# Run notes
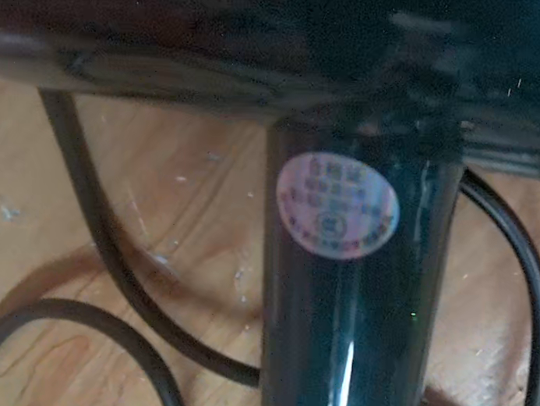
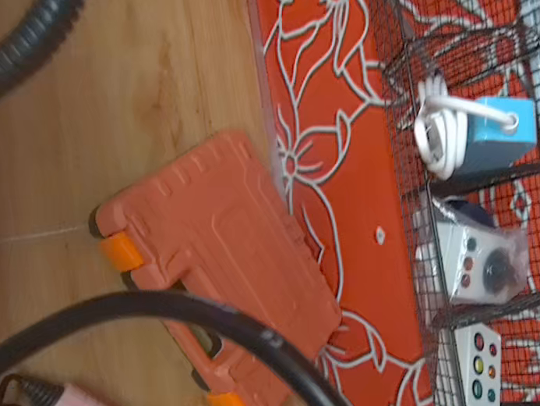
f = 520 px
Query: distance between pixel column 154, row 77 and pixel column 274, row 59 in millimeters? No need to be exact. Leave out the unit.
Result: 190
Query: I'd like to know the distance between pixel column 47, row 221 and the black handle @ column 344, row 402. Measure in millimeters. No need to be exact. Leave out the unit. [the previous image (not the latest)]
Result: 105
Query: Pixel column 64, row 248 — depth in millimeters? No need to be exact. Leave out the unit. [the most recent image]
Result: 486
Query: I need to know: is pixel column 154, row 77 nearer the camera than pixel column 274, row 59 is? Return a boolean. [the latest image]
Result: true
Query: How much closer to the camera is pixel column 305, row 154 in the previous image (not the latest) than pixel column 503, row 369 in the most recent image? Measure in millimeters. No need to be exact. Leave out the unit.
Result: 418
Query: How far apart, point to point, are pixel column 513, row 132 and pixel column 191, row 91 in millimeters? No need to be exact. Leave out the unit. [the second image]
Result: 356
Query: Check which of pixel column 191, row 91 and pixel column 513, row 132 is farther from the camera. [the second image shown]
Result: pixel column 191, row 91
